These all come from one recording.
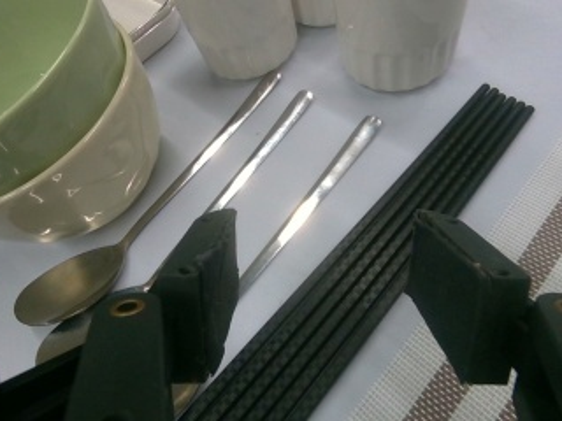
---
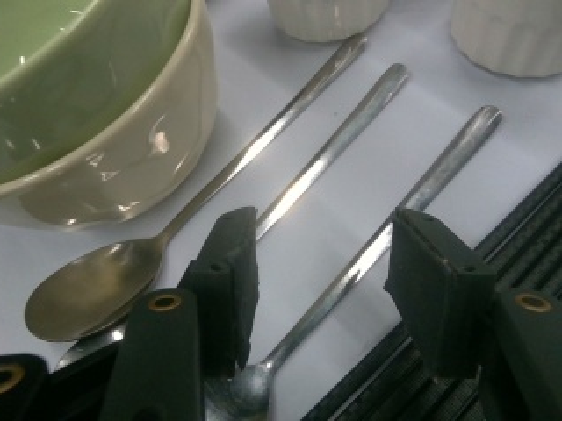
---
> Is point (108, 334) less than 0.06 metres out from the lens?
No.
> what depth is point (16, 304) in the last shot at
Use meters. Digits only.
0.159
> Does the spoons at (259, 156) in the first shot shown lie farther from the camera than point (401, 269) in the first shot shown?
Yes.
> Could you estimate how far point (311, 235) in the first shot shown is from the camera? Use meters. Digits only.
0.176
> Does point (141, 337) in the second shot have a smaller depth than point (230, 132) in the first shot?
Yes.
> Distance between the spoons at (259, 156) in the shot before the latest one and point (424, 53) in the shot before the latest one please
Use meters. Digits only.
0.096
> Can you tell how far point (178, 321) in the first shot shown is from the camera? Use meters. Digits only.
0.073
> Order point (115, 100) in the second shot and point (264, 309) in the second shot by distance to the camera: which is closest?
point (115, 100) in the second shot
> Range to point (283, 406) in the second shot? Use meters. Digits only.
0.123
